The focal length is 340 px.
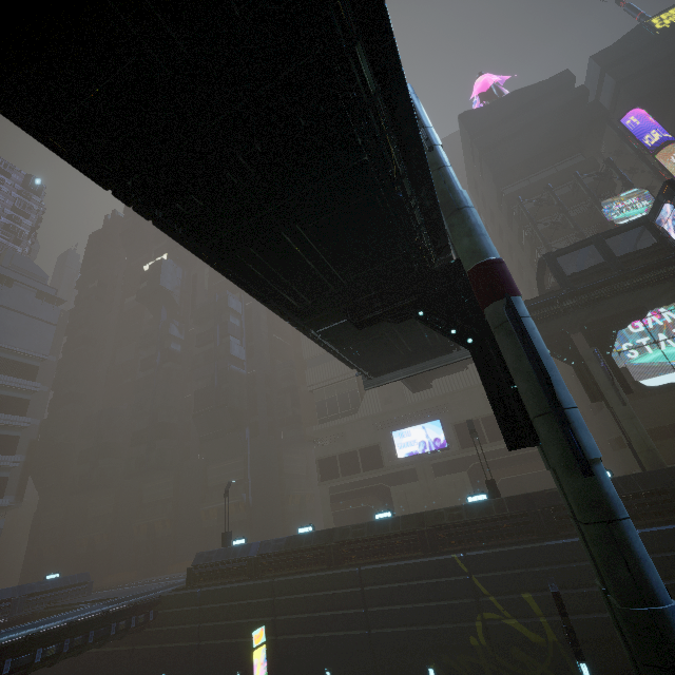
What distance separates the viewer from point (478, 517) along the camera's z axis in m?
18.3

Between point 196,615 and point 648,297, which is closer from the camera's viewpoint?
point 648,297

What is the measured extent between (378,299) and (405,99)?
16.0 feet

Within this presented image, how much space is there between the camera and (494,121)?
40.4 metres

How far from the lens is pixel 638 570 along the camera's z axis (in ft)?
16.8

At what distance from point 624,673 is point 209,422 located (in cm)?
4182

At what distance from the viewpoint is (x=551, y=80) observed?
3906 centimetres

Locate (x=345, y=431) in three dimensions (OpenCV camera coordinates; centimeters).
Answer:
(91, 1087, 3888)

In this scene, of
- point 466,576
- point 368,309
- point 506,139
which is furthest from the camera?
point 506,139

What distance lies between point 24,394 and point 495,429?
230 feet

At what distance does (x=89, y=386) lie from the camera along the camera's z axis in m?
64.0

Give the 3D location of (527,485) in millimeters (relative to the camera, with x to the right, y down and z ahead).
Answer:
(16754, 13042, 29703)

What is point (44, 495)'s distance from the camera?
56.2 m

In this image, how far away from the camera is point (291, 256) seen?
8109 millimetres

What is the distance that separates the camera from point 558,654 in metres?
14.9

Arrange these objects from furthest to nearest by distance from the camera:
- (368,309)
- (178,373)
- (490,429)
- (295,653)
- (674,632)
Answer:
(178,373), (490,429), (295,653), (368,309), (674,632)

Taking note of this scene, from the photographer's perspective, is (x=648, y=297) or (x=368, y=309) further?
(x=648, y=297)

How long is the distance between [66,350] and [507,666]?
80901 mm

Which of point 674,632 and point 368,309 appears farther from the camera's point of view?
point 368,309

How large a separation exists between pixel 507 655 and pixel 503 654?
175 mm

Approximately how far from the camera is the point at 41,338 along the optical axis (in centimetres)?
5978

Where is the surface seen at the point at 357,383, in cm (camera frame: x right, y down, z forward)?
(238, 559, 4116)

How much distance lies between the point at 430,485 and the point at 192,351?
41.9 meters
